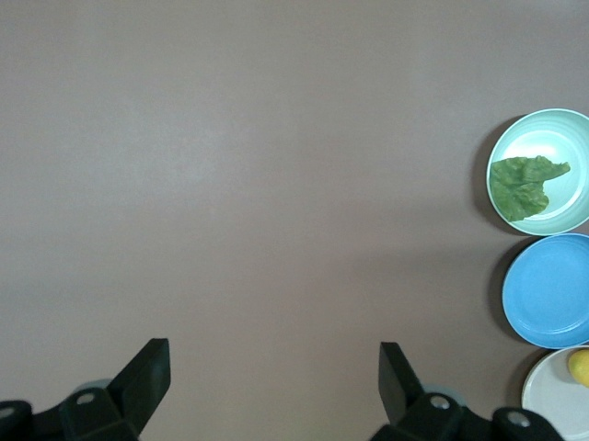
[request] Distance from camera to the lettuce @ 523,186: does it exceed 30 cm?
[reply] Yep
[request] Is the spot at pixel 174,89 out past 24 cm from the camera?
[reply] Yep
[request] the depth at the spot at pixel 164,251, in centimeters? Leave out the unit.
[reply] 59.4
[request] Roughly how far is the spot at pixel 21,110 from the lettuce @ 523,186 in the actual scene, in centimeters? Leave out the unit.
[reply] 81.2
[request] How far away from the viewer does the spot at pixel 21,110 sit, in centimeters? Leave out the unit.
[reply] 56.5
